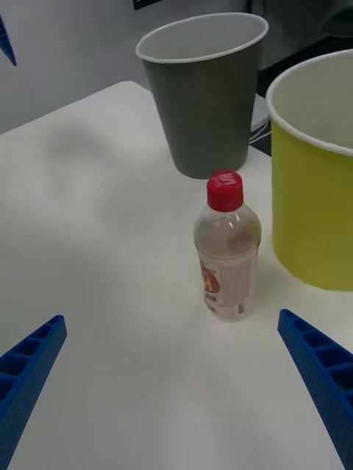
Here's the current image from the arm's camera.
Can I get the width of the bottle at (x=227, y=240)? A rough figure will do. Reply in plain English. 6 cm or so.
